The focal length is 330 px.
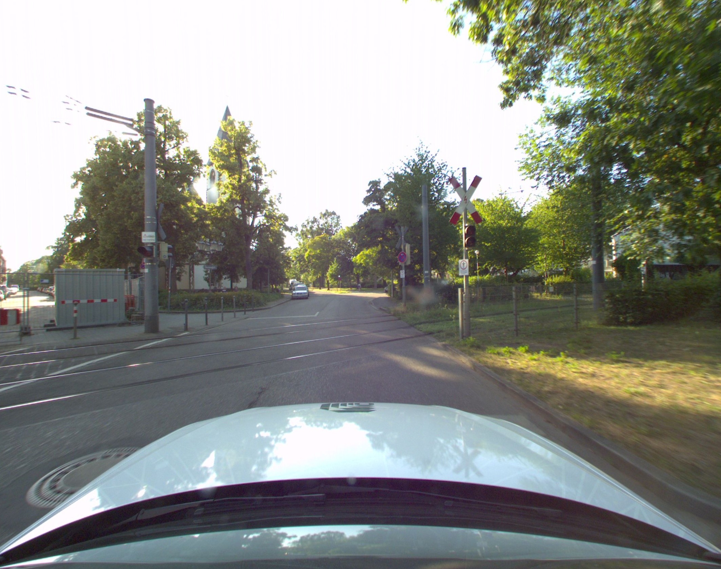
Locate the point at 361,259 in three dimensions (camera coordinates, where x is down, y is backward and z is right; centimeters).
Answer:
(-441, -5846, -12)

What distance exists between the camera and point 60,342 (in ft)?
28.3

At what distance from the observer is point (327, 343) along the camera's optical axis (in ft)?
26.4

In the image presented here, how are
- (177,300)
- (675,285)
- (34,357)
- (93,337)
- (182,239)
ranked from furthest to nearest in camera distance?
(182,239) → (177,300) → (675,285) → (93,337) → (34,357)

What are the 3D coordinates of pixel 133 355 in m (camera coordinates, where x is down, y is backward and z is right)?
(1.49, -6.74, -4.81)

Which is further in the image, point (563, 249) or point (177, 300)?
point (563, 249)

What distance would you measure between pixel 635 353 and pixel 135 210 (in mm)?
30121

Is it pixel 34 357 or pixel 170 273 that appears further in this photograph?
pixel 170 273

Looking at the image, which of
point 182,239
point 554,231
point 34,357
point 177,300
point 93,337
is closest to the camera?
point 34,357

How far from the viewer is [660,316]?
35.7 ft

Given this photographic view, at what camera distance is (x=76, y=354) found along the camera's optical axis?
275 inches

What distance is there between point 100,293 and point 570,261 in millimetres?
34352

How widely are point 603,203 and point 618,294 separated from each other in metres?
2.86

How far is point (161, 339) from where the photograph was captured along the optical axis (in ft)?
29.6

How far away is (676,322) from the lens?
9.84 meters

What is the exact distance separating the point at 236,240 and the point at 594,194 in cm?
2589

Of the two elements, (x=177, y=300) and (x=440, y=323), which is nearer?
(x=440, y=323)

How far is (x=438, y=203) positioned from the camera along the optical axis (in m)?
18.9

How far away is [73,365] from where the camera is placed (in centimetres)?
596

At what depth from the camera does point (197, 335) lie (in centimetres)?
960

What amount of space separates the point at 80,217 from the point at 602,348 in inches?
1950

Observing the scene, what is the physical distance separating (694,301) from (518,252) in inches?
591

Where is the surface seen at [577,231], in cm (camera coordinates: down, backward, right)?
(-189, -1219, 770)
